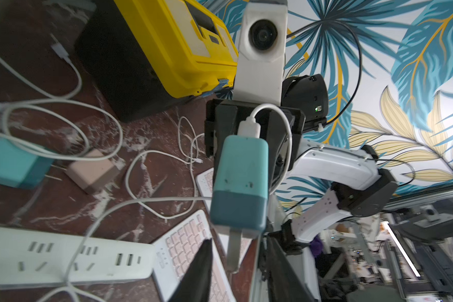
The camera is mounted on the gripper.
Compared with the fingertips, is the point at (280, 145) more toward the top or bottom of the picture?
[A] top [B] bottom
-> [A] top
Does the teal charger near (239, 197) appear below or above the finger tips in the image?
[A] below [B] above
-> [B] above
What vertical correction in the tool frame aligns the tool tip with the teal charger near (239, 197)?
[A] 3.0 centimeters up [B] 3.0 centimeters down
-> [A] 3.0 centimeters up
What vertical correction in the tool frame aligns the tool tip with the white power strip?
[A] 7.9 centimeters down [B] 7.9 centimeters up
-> [A] 7.9 centimeters down
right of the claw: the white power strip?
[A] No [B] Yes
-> [A] No
